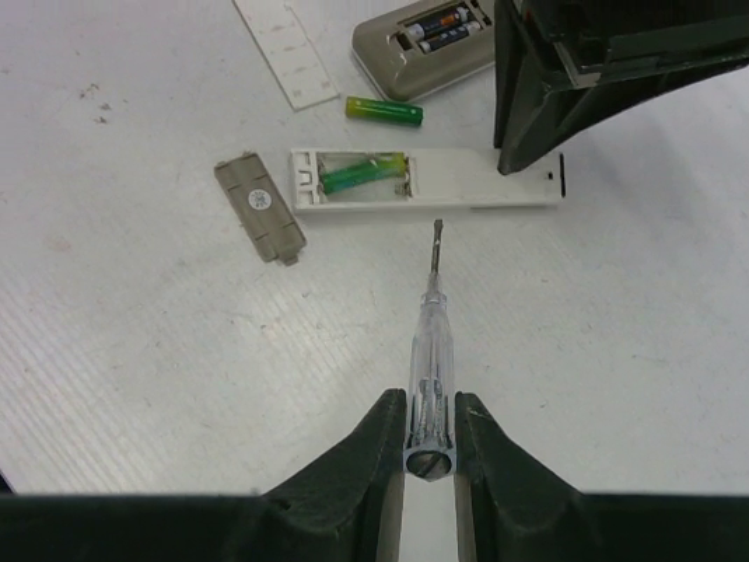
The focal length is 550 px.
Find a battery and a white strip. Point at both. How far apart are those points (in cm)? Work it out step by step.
Battery: at (452, 35), depth ≈ 31.2 cm
White strip: at (284, 45), depth ≈ 30.2 cm
Offset across the image ≈ 9.4 cm
Depth offset = 31.2 − 30.2 = 1.0 cm
Total distance = √(offset across the image² + depth offset²) = √(9.4² + 1.0²) = 9.5 cm
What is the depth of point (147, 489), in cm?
24.0
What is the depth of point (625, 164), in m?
0.354
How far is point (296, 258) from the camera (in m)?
0.279
